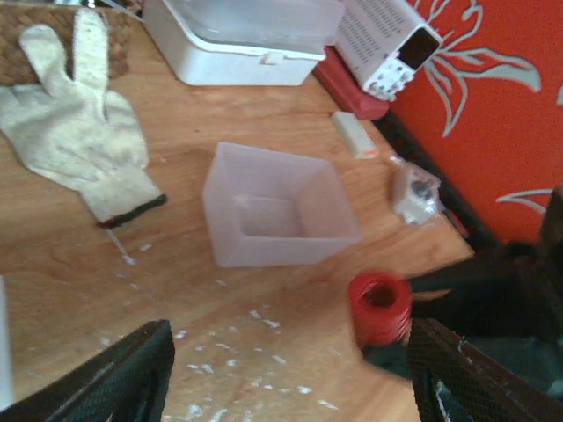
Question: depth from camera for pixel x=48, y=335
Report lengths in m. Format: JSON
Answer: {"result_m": 0.239}

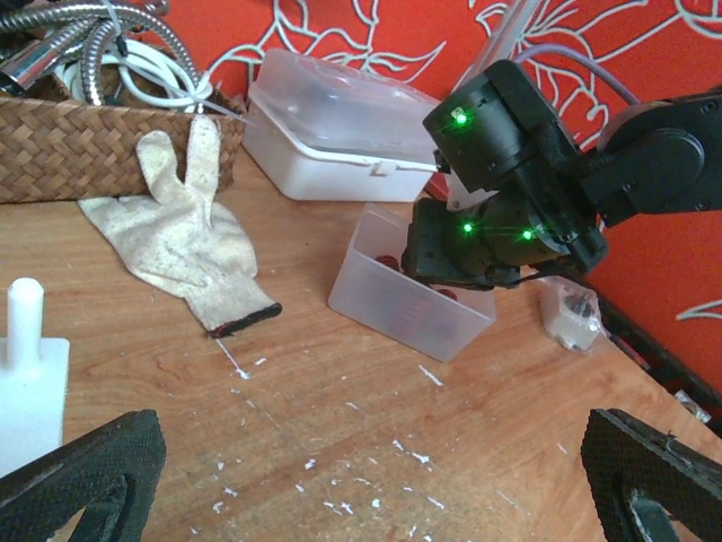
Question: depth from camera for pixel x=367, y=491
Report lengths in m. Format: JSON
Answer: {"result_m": 0.286}

